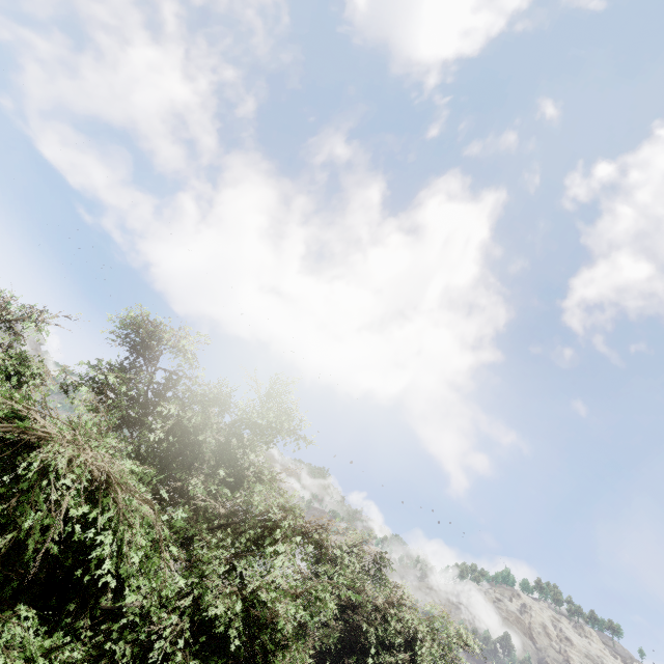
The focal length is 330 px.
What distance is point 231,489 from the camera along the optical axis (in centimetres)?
618

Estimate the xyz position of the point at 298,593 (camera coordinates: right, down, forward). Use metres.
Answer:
(-0.45, 3.46, 4.38)

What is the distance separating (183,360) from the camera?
186 inches

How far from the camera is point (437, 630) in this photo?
327 inches

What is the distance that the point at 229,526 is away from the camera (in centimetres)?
501

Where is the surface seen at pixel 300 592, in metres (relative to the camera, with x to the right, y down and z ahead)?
(-0.39, 3.19, 4.06)

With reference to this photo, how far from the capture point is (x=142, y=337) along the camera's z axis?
4.99 meters

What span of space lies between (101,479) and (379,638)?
31.2 feet

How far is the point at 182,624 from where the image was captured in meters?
3.34

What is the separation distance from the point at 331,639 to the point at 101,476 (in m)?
8.51

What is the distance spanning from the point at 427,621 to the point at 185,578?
8.18 metres

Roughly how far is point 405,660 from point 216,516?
690cm

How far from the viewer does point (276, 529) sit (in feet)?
14.6

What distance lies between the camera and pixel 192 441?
16.5 feet

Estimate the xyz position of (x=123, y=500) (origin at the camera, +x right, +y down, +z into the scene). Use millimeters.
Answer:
(-1473, 1194, 2352)

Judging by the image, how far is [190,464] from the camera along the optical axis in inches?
210
